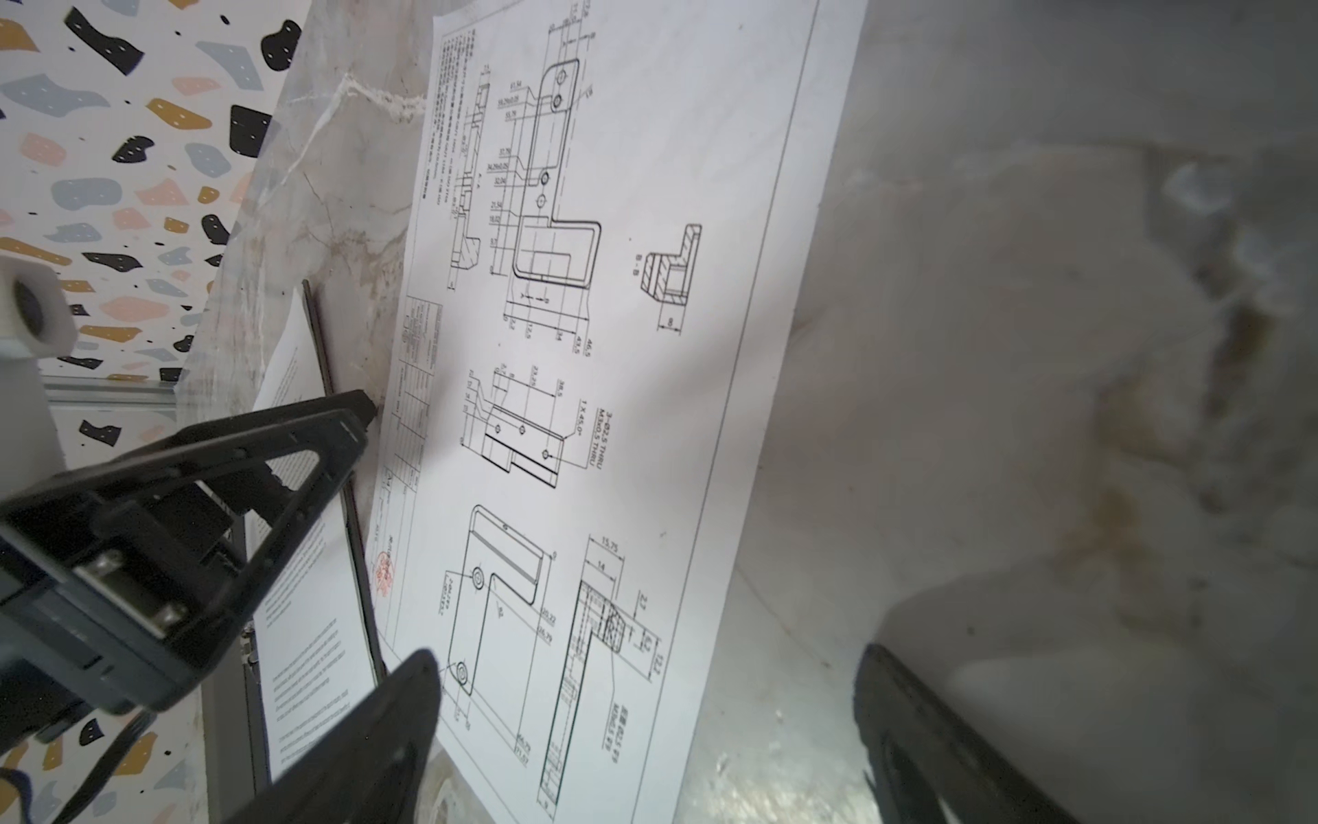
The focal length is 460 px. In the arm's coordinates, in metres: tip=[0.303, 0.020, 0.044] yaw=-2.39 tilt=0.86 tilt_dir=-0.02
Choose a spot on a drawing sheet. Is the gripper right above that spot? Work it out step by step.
Drawing sheet: at (613, 358)
Where the gripper would land: (721, 626)
Offset right in the image ≈ -0.036 m
Offset up in the image ≈ 0.069 m
Image right, in the arm's axes = (cos(yaw), sin(yaw)) = (cos(-2.39), sin(-2.39)) = (-0.731, -0.683)
Image up, in the arm's axes = (-sin(yaw), cos(yaw)) = (0.683, -0.731)
Move = offset right · image right + offset up · image up = -0.036 · (-0.731, -0.683) + 0.069 · (0.683, -0.731) = (0.073, -0.026) m
Target = tip + move = (0.303, 0.020) + (0.073, -0.026) = (0.376, -0.006) m
Distance to move = √(0.073² + (-0.026)²) = 0.077 m
Lined up (within 0.02 m)? 0.077 ≥ 0.02, so no
